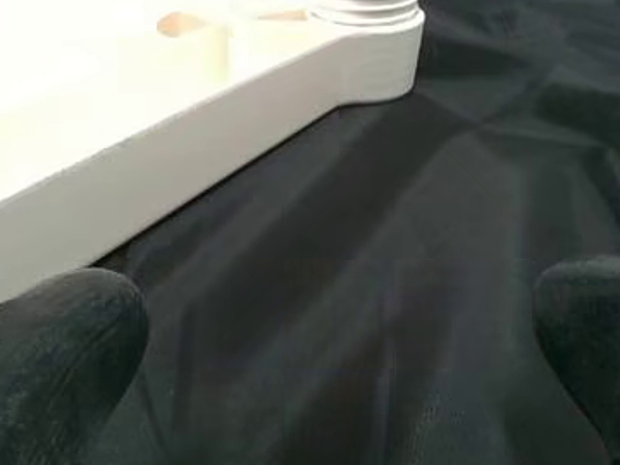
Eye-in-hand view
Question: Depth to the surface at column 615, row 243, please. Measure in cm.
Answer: roughly 21.2 cm

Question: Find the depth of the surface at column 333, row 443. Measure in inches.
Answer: roughly 5.9 in

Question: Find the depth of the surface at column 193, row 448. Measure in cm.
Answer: roughly 14.7 cm

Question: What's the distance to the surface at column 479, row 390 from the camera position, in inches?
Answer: roughly 6.4 in

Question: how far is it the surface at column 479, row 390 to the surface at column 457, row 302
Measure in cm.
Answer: roughly 3.2 cm

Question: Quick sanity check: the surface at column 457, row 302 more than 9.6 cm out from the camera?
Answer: yep

